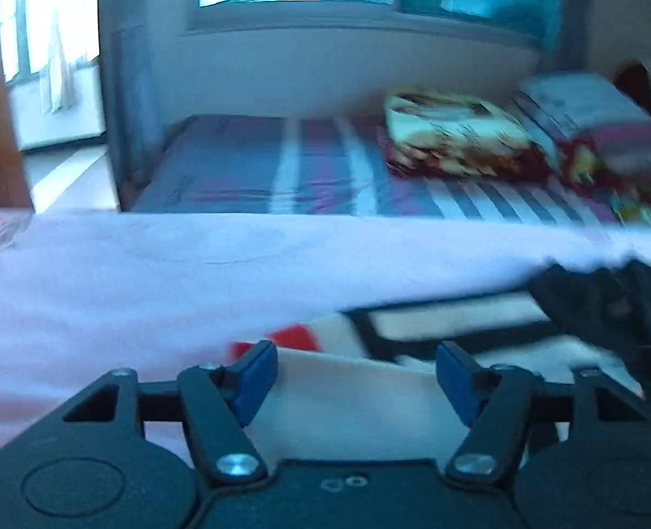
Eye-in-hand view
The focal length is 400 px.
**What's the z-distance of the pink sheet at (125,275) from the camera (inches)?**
~9.8 in

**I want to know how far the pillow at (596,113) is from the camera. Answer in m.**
~1.075 m

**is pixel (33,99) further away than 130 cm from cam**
yes

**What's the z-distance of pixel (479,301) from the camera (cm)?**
~23.1 cm

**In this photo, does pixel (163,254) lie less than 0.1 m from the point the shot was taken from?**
no

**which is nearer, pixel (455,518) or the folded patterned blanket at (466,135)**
pixel (455,518)

